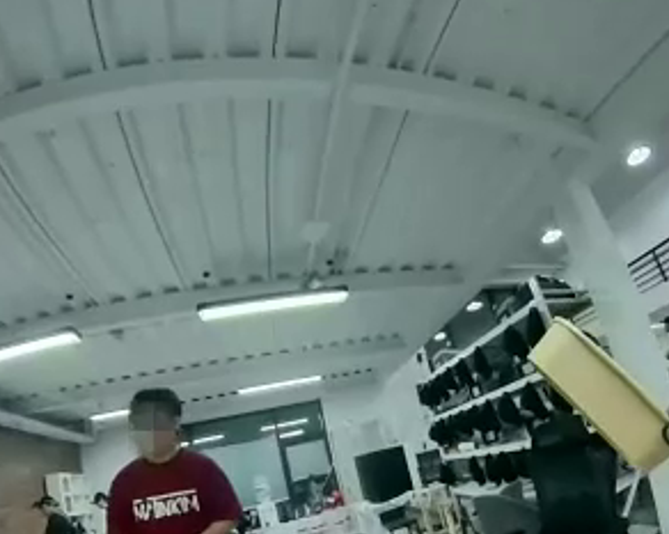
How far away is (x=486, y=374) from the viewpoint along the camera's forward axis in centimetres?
246.8

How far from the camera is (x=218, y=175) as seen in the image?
220.5 cm

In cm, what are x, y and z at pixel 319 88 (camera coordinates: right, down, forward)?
(-8.7, -81.7, 161.9)

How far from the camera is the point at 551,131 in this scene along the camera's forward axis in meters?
1.933

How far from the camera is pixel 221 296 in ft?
10.475

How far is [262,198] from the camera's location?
2.447 m

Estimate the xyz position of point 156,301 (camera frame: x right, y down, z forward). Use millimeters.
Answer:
(-1588, 241, 3080)

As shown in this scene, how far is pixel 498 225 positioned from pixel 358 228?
49.24 inches

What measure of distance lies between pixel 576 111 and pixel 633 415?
2.546 m

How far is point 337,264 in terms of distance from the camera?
330.8cm

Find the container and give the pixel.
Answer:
(599, 390)

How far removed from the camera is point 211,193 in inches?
91.37

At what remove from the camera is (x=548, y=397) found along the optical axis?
182.1 centimetres

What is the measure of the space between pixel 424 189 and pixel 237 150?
4.337 feet

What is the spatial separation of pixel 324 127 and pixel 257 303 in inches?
56.01

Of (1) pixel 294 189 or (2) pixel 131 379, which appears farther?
(2) pixel 131 379

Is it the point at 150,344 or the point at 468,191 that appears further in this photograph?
the point at 150,344
